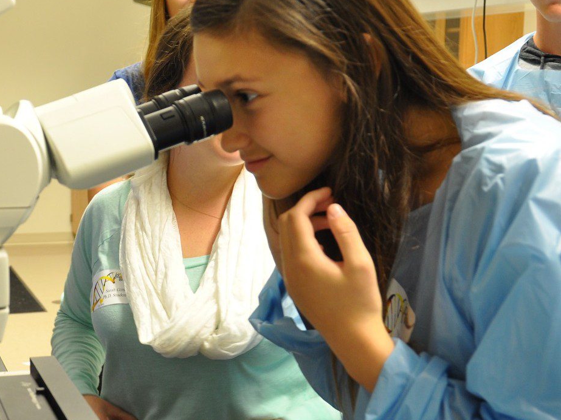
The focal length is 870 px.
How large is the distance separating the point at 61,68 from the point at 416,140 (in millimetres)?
6546

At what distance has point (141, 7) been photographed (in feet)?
24.1

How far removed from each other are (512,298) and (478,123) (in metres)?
0.22

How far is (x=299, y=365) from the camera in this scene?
3.82ft

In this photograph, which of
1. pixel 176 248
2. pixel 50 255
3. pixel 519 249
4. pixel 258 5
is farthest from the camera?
pixel 50 255

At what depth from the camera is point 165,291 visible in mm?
1392

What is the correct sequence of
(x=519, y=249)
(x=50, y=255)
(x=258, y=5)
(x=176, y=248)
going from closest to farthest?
1. (x=519, y=249)
2. (x=258, y=5)
3. (x=176, y=248)
4. (x=50, y=255)

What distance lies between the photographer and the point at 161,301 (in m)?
1.38

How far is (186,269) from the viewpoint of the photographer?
1469mm

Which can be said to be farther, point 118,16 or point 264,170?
point 118,16

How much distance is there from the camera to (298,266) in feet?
3.07

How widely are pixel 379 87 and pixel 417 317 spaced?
264 mm

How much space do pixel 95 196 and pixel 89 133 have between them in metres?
0.86

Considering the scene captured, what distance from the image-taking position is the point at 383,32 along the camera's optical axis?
1.00 meters

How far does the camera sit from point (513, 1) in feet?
9.09

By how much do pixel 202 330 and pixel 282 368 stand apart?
17 cm

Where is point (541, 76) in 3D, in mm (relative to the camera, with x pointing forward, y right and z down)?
(2354, 675, -344)

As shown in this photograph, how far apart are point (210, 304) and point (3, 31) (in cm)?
618

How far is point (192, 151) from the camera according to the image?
153 cm

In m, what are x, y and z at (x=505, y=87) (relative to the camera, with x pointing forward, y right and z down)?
(2.42, 0.60, -0.33)

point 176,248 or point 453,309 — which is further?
point 176,248

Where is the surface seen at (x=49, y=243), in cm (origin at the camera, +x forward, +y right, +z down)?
(730, -199, 28)
